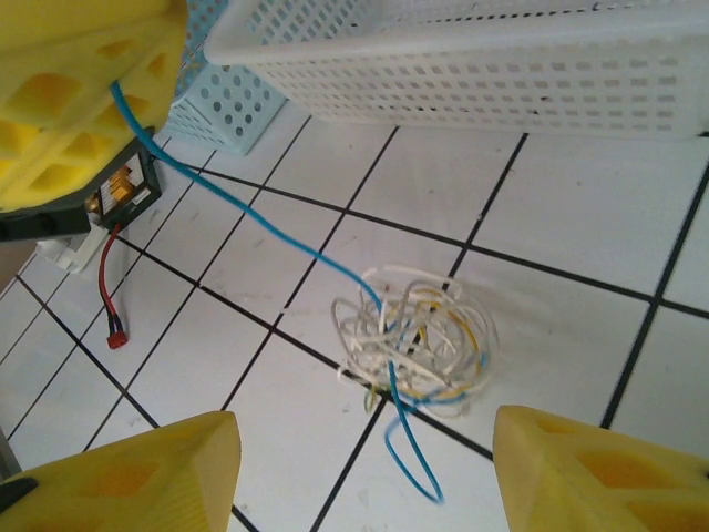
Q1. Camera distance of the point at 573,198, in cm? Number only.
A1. 24.7

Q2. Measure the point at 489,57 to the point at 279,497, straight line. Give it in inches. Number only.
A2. 10.0

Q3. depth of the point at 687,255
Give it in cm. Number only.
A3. 20.7

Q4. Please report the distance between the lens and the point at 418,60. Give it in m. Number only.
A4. 0.228

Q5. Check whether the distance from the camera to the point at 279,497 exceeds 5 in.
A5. yes

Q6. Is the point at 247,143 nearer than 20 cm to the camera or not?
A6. no

